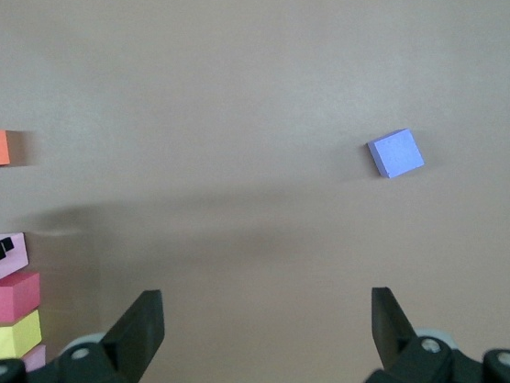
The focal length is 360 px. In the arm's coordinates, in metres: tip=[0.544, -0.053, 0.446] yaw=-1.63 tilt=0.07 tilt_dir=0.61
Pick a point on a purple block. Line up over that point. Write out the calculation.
Purple block: pixel (396, 155)
Spot straight below the gripper: (295, 182)
Error right in the picture ≈ 0.158 m
Error up in the picture ≈ 0.047 m
Picture right, in the arm's axes = (cos(yaw), sin(yaw)) = (cos(-1.63), sin(-1.63)) = (-0.059, -0.998)
Picture up, in the arm's axes = (-sin(yaw), cos(yaw)) = (0.998, -0.059)
Move = error right * picture right + error up * picture up = 0.158 * (-0.059, -0.998) + 0.047 * (0.998, -0.059) = (0.038, -0.160) m
Target = tip + move = (0.544, -0.053) + (0.038, -0.160) = (0.582, -0.213) m
Distance to move = sqrt(0.038^2 + (-0.160)^2) = 0.164 m
Lined up to begin with (within 0.02 m)? 0.164 >= 0.02, so no
